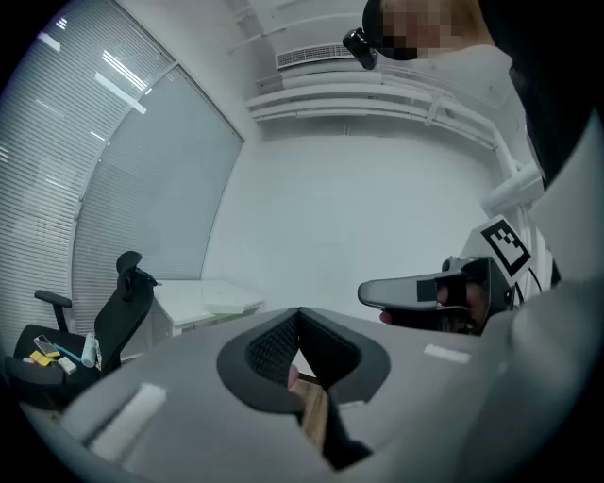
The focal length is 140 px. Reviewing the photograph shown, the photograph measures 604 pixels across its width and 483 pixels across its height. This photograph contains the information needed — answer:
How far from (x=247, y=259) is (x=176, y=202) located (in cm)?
85.5

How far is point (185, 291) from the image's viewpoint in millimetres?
802

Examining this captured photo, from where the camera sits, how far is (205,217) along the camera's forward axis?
1204 millimetres

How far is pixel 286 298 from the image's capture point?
1248 millimetres

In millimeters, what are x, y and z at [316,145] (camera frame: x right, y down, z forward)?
(187, -1090, 1479)

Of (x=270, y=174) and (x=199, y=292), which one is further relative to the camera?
(x=270, y=174)

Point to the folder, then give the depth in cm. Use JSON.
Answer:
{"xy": [225, 303], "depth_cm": 74.0}

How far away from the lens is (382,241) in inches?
44.18

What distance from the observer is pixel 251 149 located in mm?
1565

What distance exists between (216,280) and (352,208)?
154.1 cm

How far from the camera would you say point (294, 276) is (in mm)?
1266

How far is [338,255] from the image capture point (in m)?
1.203

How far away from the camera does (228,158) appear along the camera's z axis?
1304mm

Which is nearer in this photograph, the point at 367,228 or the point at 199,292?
the point at 199,292

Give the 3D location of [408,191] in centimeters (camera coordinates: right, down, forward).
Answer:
(102.3, -45.7, 112.6)

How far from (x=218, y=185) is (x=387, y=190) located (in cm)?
165.3

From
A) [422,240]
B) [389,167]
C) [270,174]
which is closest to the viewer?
[422,240]

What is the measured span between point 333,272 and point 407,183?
1117 millimetres
